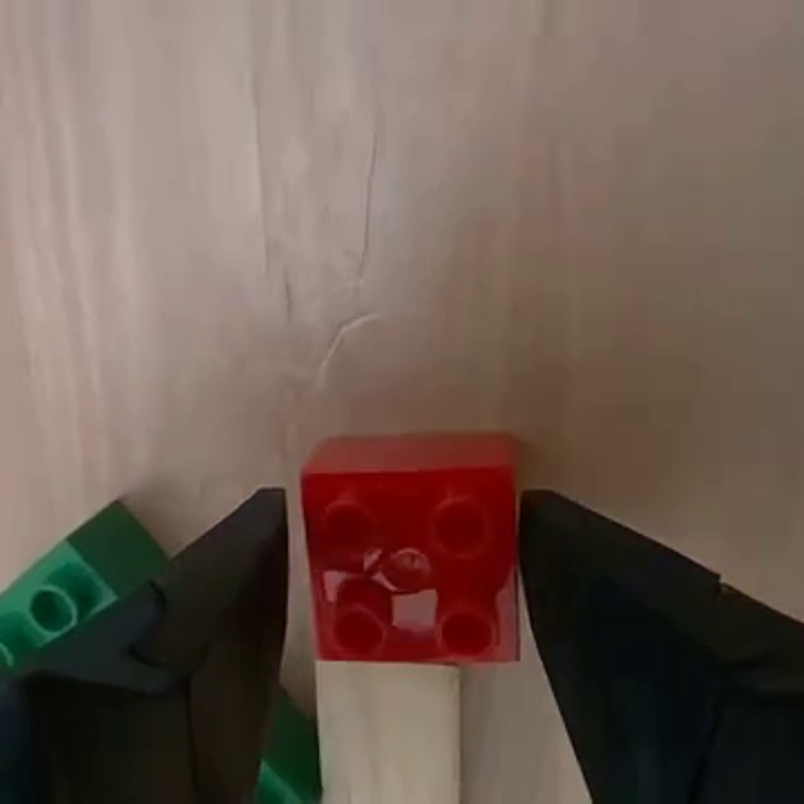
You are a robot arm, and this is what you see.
[request] If someone pokes the left side of the small red square block located at column 412, row 548 from the camera's perspective, does it slide farther or closer with respect to the green block located at column 61, row 604?
[reply] Farther
[request] A list of the two items meant to run from left to right was accidentally written right to left. Which item heads that mistaken list, the small red square block located at column 412, row 548 or the green block located at column 61, row 604?
[reply] The small red square block
